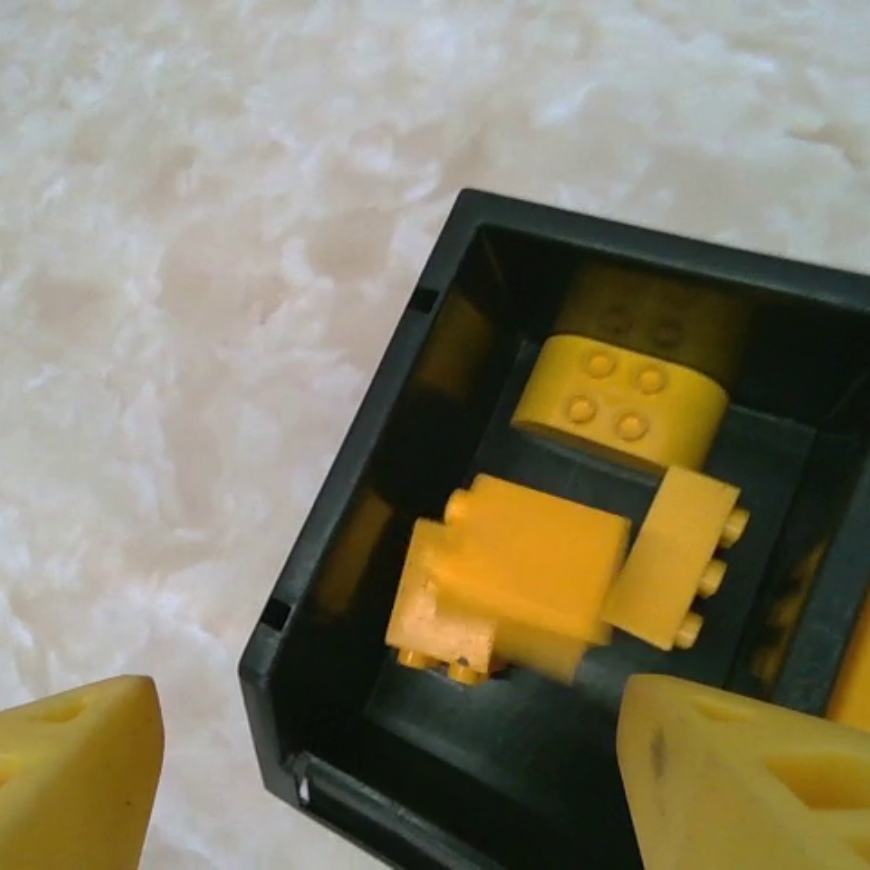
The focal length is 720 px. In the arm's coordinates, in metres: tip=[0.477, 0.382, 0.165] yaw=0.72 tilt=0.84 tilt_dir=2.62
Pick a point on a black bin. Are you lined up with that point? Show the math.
Black bin: at (350, 490)
Going straight down, the gripper lands at: (544, 697)
Gap right in the image ≈ -0.035 m
Gap up in the image ≈ 0.051 m
Image right, in the arm's axes = (cos(yaw), sin(yaw)) = (cos(0.72), sin(0.72)) = (0.752, 0.659)
Image up, in the arm's axes = (-sin(yaw), cos(yaw)) = (-0.659, 0.752)
Move = gap right * image right + gap up * image up = -0.035 * (0.752, 0.659) + 0.051 * (-0.659, 0.752) = (-0.060, 0.015) m
Target = tip + move = (0.477, 0.382) + (-0.060, 0.015) = (0.417, 0.397) m
Distance to move = sqrt((-0.060)^2 + 0.015^2) = 0.062 m
Lined up (within 0.02 m)? 0.062 >= 0.02, so no
